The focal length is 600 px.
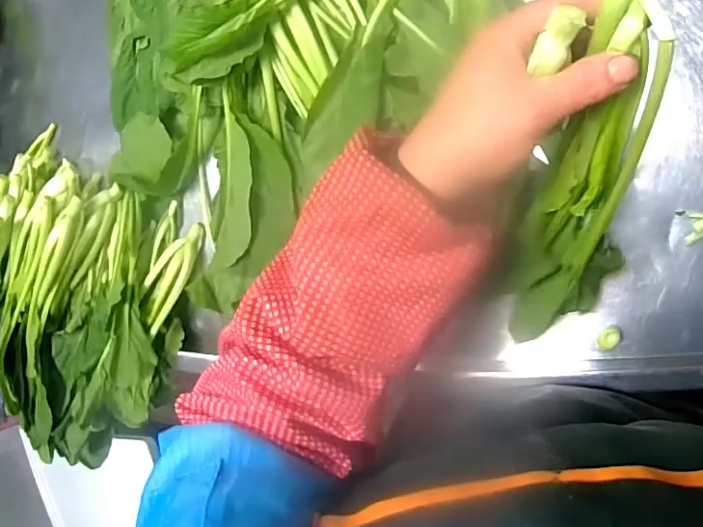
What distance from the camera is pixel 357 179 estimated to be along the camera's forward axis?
0.282 metres

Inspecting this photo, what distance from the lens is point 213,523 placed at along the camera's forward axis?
0.862ft

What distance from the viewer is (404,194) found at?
0.896ft

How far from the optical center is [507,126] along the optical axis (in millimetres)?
261

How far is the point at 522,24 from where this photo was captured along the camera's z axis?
0.259 metres

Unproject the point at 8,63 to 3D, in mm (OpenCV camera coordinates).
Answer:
(-586, -295, 820)

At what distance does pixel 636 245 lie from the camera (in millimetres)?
483

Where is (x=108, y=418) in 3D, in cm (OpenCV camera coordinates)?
(-29.5, 18.7, 64.8)

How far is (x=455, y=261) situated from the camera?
11.32 inches

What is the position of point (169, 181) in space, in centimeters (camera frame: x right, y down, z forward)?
(-20.1, -8.3, 62.2)

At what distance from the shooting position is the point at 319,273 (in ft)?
0.962

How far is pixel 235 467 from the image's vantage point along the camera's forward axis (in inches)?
11.79
